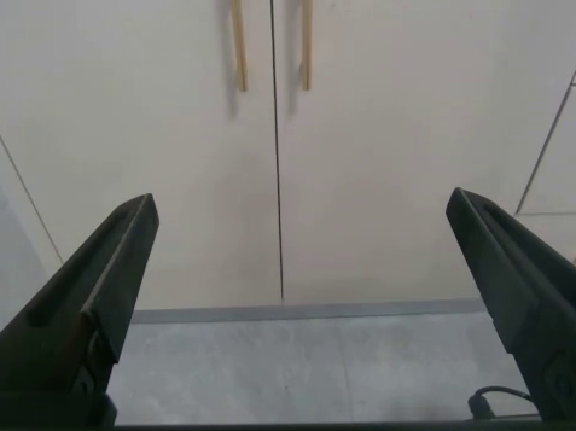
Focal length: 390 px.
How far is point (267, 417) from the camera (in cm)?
74.3
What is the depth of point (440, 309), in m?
0.90
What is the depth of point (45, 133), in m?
0.57
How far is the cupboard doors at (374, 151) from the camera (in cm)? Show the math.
Real span ≈ 40.0 cm
Endpoints: (279, 151), (540, 151)
Span in pixels = 540 − 279 = 261 px
Depth = focal length × real span / span in pixels = 390 × 40.0 / 261 = 59.8 cm
